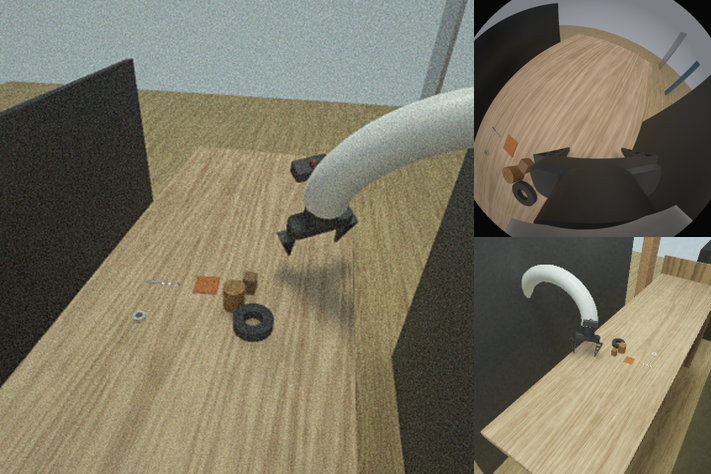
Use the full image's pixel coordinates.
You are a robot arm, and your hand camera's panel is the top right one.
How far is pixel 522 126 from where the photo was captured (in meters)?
0.182

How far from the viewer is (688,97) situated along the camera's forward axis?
0.315 metres

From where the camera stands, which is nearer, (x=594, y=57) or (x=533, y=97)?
(x=533, y=97)

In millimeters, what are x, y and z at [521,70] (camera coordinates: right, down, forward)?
(-294, -196, 246)

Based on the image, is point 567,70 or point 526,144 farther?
point 567,70

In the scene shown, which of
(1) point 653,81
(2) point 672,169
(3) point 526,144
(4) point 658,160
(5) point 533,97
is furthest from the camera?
(1) point 653,81

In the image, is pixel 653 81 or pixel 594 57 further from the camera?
pixel 653 81

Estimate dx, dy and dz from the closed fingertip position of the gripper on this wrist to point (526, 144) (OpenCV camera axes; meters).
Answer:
(-0.166, 0.004, 0.011)

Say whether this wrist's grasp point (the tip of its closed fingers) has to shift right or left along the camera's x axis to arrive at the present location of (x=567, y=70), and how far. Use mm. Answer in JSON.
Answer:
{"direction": "left", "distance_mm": 87}

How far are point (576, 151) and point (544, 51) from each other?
1.477 ft

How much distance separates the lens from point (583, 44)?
0.338 m

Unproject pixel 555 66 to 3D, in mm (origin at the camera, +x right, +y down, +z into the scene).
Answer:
(-132, -184, 261)

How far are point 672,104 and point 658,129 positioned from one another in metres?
0.224

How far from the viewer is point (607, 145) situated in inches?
7.62

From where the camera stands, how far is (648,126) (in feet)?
2.352

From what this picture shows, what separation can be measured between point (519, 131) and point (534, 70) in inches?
8.88

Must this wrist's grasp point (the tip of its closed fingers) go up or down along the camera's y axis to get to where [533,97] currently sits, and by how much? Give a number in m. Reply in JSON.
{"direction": "up", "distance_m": 0.118}

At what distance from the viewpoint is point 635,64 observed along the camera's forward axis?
12.77 inches

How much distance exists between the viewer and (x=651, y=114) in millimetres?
1308

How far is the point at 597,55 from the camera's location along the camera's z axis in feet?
1.007

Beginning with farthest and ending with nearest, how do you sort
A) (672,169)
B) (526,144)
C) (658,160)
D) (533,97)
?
(658,160)
(672,169)
(533,97)
(526,144)

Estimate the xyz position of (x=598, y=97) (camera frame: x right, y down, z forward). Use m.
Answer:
(0.016, -0.057, 0.234)

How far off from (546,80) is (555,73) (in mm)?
40

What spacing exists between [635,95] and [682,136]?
1.228 ft

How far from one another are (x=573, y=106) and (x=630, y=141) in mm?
166

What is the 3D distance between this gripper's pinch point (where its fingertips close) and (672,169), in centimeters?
42.5

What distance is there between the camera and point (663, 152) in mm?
379
